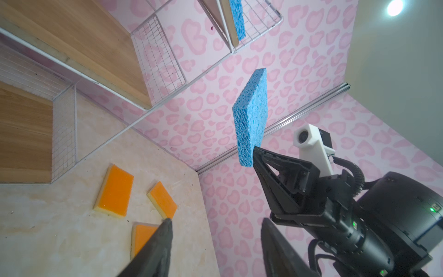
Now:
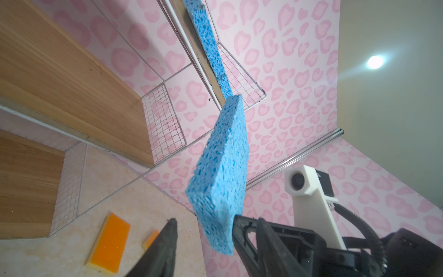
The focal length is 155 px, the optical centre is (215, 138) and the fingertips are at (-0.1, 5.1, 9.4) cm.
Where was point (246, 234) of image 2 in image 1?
[262, 157]
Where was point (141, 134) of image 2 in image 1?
[135, 74]
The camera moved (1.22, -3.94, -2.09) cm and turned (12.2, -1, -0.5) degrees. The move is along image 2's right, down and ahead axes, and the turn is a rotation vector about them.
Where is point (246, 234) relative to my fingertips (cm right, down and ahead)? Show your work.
In image 1: (262, 157)
Lens distortion: small, but non-square pixels can throw off triangulation
Depth ≈ 12.8 cm
Right of the camera ≈ 2.6 cm
Down from the camera ≈ 7.4 cm
From the fingertips = (right, down, depth) − fingertips = (2.6, 7.4, 12.8) − (-0.1, 5.1, 9.4) = (2.7, 2.3, 3.4) cm
Between the fingers? no
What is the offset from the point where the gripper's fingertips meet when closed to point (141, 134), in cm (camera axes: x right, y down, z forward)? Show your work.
In image 1: (135, 74)
Lens distortion: small, but non-square pixels can throw off triangulation
Depth ≈ 29.1 cm
Right of the camera ≈ -13.9 cm
Down from the camera ≈ -0.6 cm
From the fingertips = (right, down, depth) − fingertips = (-13.9, -0.6, 29.1) − (-0.1, 5.1, 9.4) = (-13.8, -5.7, 19.7) cm
Between the fingers? no
